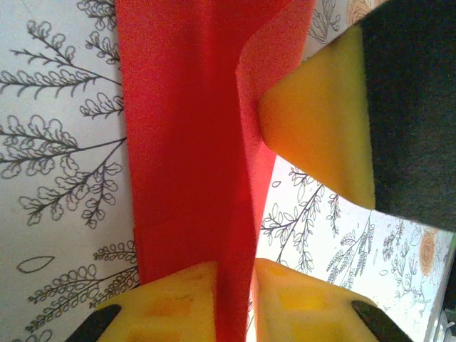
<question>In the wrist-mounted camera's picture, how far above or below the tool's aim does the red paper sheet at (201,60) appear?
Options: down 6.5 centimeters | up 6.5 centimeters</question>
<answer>up 6.5 centimeters</answer>
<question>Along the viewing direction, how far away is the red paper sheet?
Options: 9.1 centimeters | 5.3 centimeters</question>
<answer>9.1 centimeters</answer>
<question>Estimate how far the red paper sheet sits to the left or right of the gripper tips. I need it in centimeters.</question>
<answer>Left 1.1 centimeters.</answer>
